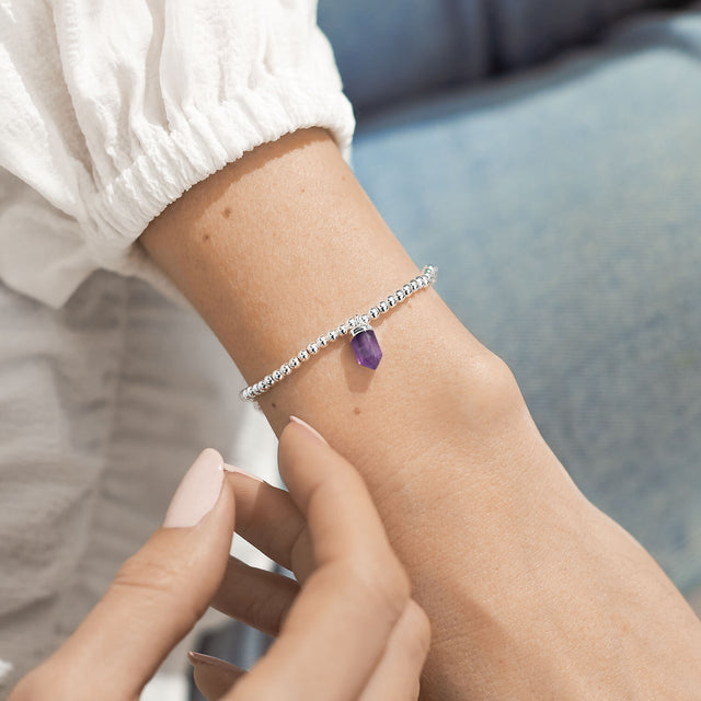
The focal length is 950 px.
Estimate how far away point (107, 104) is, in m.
0.220
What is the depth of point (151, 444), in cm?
28.7
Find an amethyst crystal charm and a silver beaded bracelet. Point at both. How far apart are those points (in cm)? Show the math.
Amethyst crystal charm: pixel (366, 346), depth ≈ 22.6 cm
Silver beaded bracelet: pixel (351, 326), depth ≈ 22.8 cm
Gap in the image plane ≈ 0.6 cm
Depth gap = 22.8 - 22.6 = 0.2 cm
Distance = sqrt(gap in the image plane^2 + depth gap^2) = sqrt(0.6^2 + 0.2^2) = 0.6 cm
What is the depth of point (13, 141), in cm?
22.2
